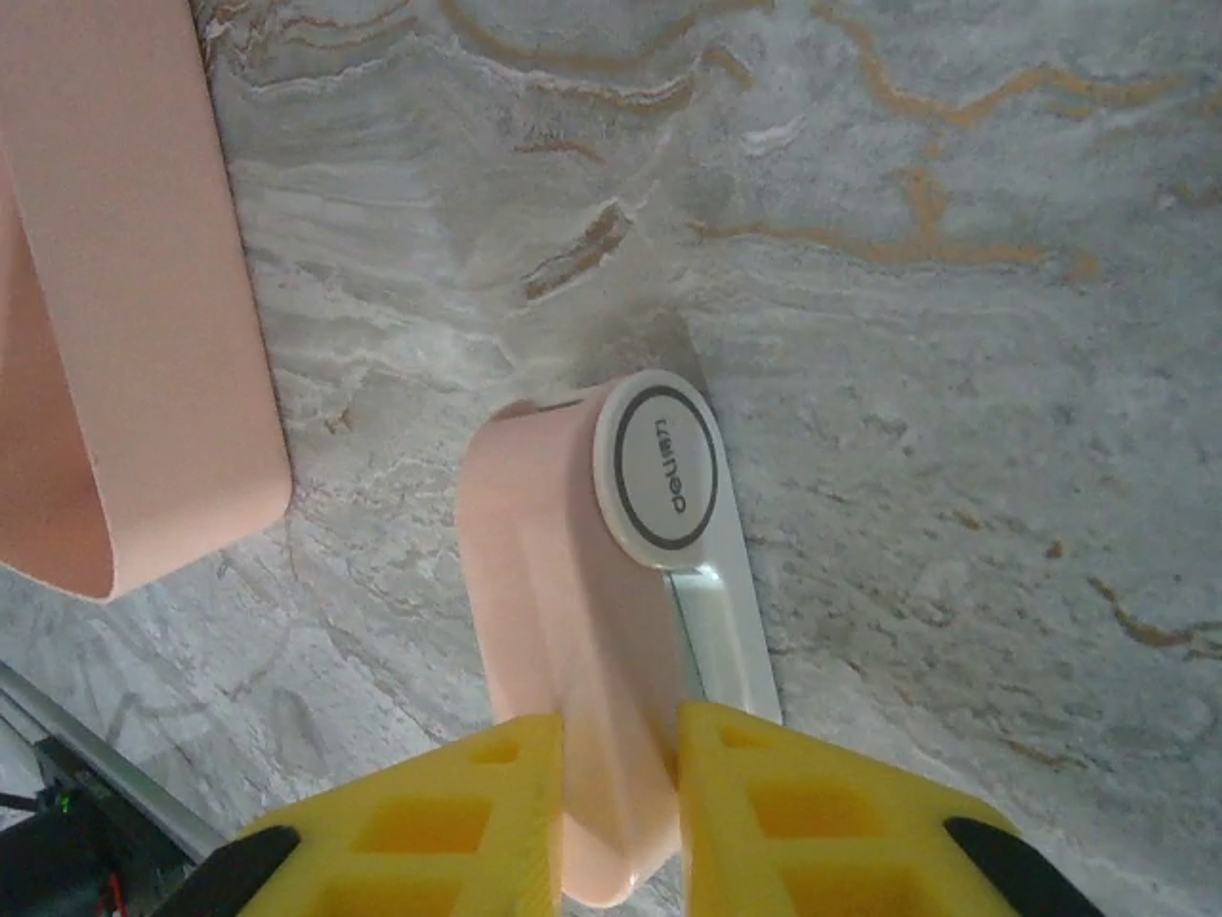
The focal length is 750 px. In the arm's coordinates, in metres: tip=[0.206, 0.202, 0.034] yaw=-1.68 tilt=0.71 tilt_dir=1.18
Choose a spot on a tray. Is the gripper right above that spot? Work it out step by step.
Tray: pixel (115, 285)
Going straight down, the gripper lands at: (622, 741)
Offset right in the image ≈ -0.124 m
Offset up in the image ≈ 0.056 m
Image right, in the arm's axes = (cos(yaw), sin(yaw)) = (cos(-1.68), sin(-1.68)) = (-0.109, -0.994)
Image up, in the arm's axes = (-sin(yaw), cos(yaw)) = (0.994, -0.109)
Move = offset right × image right + offset up × image up = -0.124 × (-0.109, -0.994) + 0.056 × (0.994, -0.109) = (0.069, 0.117) m
Target = tip + move = (0.206, 0.202) + (0.069, 0.117) = (0.275, 0.319) m
Distance to move = √(0.069² + 0.117²) = 0.136 m
Lined up (within 0.02 m)? 0.136 ≥ 0.02, so no
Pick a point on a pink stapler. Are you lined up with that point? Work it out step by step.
Pink stapler: pixel (554, 574)
Going straight down, the gripper lands at: (622, 741)
Offset right in the image ≈ -0.005 m
Offset up in the image ≈ 0.023 m
Image right, in the arm's axes = (cos(yaw), sin(yaw)) = (cos(-1.68), sin(-1.68)) = (-0.109, -0.994)
Image up, in the arm's axes = (-sin(yaw), cos(yaw)) = (0.994, -0.109)
Move = offset right × image right + offset up × image up = -0.005 × (-0.109, -0.994) + 0.023 × (0.994, -0.109) = (0.023, 0.002) m
Target = tip + move = (0.206, 0.202) + (0.023, 0.002) = (0.229, 0.204) m
Distance to move = √(0.023² + 0.002²) = 0.023 m
Lined up (within 0.02 m)? 0.023 ≥ 0.02, so no
